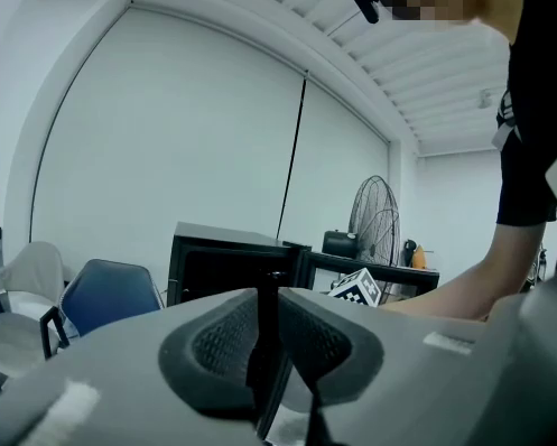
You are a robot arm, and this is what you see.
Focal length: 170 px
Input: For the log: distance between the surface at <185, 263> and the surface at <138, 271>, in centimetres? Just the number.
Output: 44.8
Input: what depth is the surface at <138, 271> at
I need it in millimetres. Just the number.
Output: 584
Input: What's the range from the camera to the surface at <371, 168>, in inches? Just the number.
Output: 79.4
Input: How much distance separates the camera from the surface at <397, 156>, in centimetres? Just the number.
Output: 220.5
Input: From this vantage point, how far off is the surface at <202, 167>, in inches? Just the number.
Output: 37.9
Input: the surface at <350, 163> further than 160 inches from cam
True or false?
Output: false
